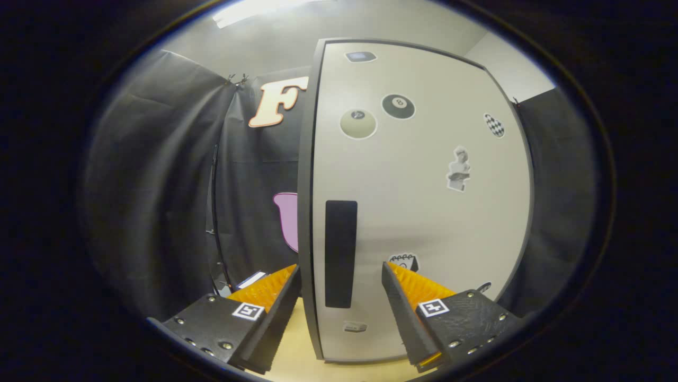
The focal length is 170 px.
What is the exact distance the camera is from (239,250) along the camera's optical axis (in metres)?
0.664

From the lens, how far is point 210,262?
616mm

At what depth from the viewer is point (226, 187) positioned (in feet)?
2.167

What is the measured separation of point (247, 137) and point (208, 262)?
721 mm

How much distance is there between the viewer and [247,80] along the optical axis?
2.195ft

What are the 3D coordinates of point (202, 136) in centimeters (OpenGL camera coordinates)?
(-69.1, 34.4, -58.6)

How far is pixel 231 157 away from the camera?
0.672 metres

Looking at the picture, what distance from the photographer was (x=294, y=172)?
661 millimetres

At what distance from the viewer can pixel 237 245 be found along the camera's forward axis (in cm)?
66.2

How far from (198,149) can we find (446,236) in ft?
3.153

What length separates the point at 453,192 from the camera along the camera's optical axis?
15.6 centimetres

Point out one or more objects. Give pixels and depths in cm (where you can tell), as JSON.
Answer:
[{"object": "round pale ball sticker", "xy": [358, 123]}, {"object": "round black eight-ball sticker", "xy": [398, 105]}, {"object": "grey statue-bust sticker", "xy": [459, 168], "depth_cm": 15.7}, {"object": "small checkered oval sticker", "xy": [494, 124]}, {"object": "light wooden desk", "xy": [297, 349]}, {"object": "notepad sticker", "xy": [404, 261]}]

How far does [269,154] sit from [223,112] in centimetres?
45.6

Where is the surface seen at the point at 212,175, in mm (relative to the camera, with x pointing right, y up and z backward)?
(-620, 123, -651)

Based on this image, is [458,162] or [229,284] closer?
[458,162]

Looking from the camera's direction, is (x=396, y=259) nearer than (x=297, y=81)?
Yes

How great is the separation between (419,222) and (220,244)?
0.857 meters
